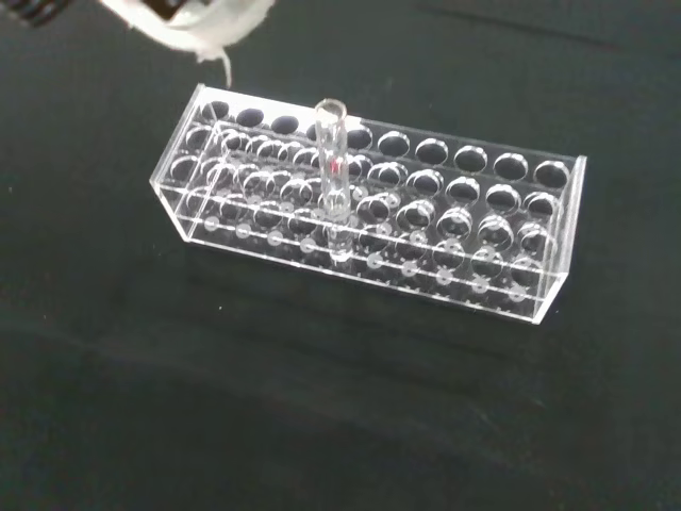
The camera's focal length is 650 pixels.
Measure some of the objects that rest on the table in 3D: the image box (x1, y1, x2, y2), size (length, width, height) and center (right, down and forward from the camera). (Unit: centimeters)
clear acrylic tube rack: [150, 85, 586, 324], [24.8, 8.5, 10.0], [1.5, -4.2, 40.8] cm

